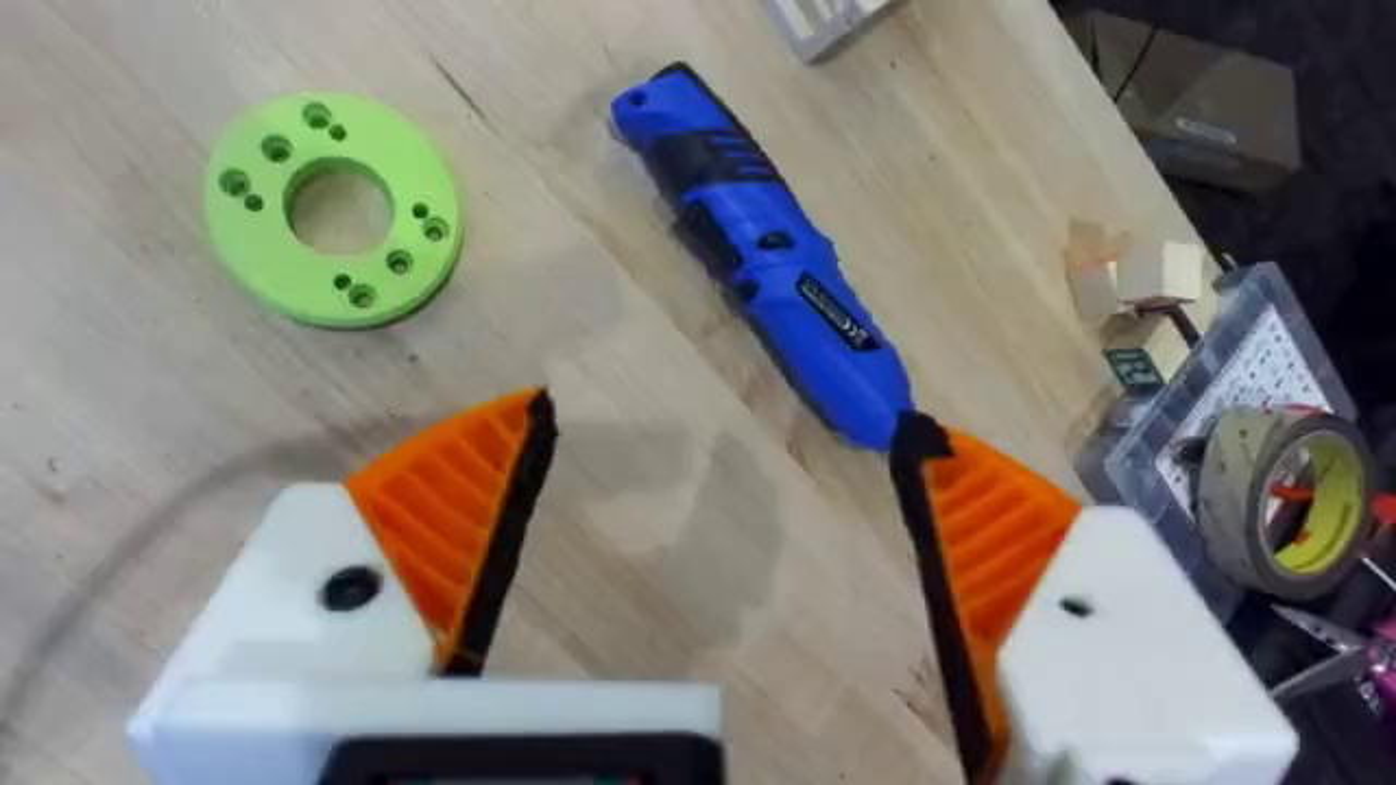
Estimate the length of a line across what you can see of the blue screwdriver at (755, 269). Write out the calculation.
True size ≈ 4.9 cm
Edge pixels: (724, 293), (811, 228)
Apparent size = √((811 − 724)² + (293 − 228)²) = 109 px
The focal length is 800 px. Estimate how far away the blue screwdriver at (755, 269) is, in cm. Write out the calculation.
Depth = focal length × true size ÷ apparent size = 800 × 4.9 ÷ 109 = 36.0 cm
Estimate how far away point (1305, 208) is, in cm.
199.1
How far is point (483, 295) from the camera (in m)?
0.34
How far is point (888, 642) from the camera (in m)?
0.41
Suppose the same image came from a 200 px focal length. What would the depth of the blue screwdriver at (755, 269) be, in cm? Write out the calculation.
Depth = focal length × true size ÷ apparent size = 200 × 4.9 ÷ 109 = 9.0 cm
